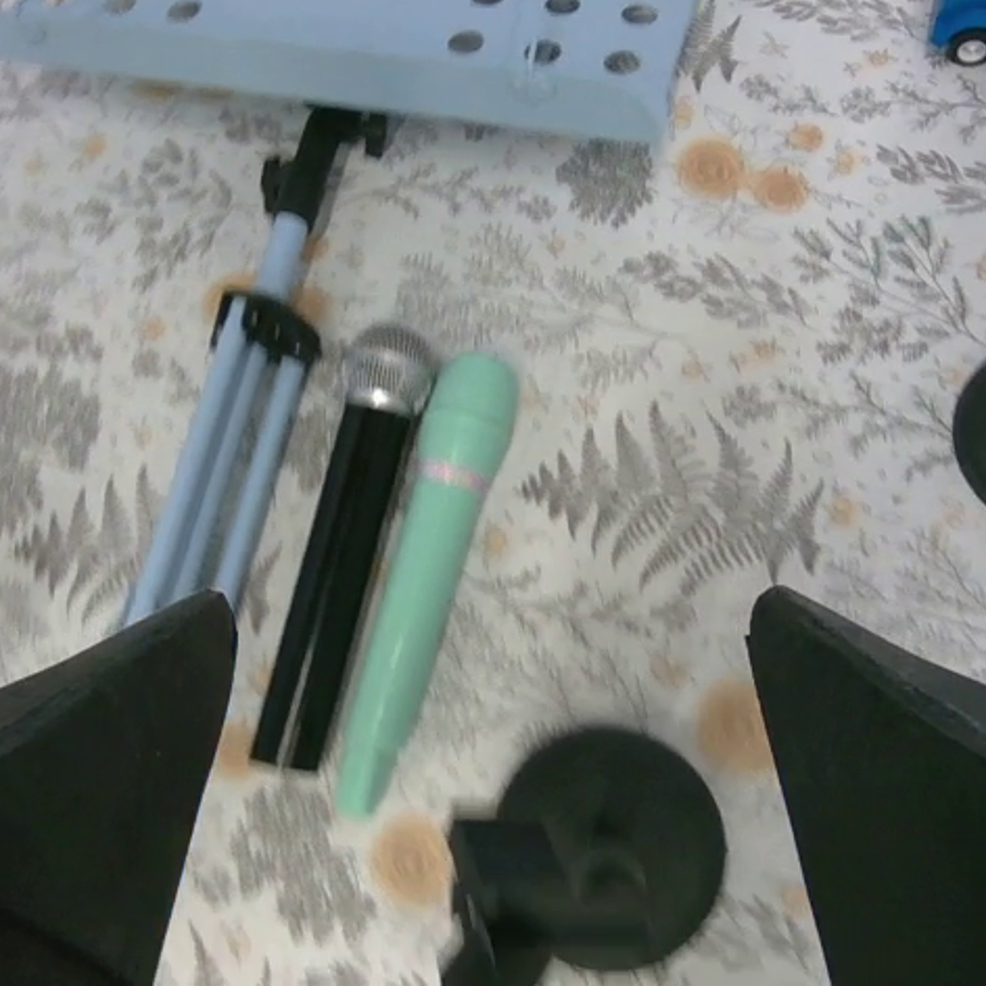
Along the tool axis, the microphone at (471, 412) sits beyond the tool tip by 24.3 cm.
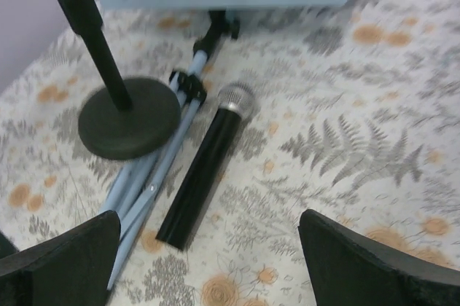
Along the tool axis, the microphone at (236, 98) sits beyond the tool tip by 25.3 cm.
